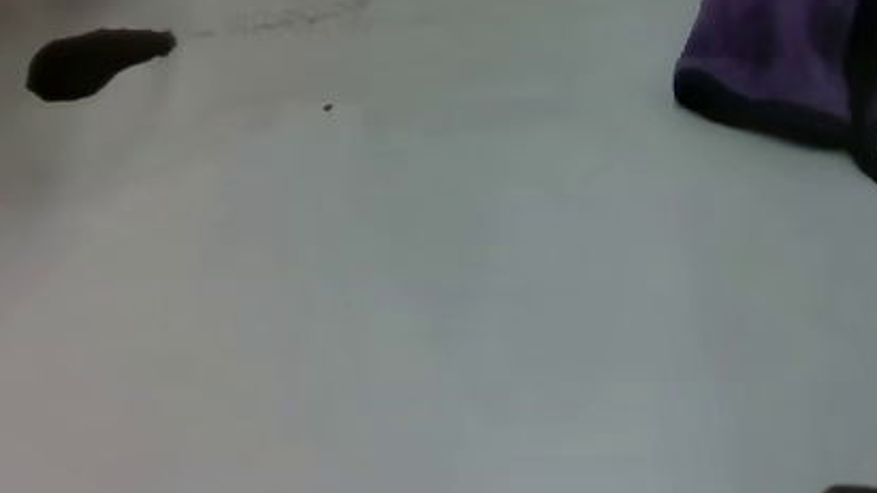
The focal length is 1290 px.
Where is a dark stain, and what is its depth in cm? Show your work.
Location: (75, 67)
Edge pixels: (28, 79), (176, 44)
Size in the image = sqrt((176 - 28)^2 + (79 - 44)^2) = 152 px
Real size: about 6.8 cm
Distance = focal length * real size / size in the image = 1290 * 6.8 / 152 = 57.7 cm
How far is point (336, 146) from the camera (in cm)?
59.0
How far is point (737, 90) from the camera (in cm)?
57.7
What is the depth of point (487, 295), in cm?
54.6
